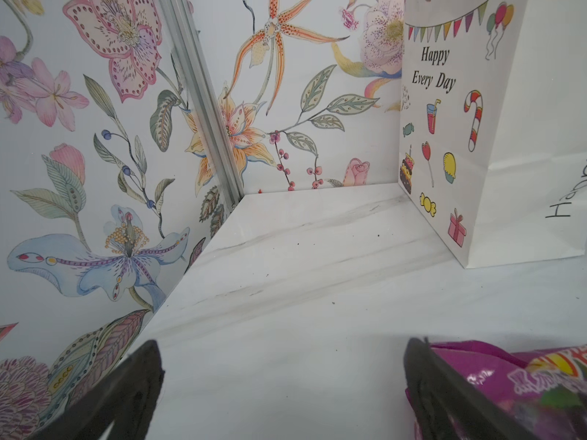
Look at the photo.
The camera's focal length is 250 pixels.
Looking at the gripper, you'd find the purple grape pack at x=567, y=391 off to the right in this shot.
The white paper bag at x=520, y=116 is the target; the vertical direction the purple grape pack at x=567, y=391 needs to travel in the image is up.
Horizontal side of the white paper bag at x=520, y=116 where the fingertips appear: left
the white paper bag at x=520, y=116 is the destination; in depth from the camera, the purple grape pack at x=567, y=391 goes farther
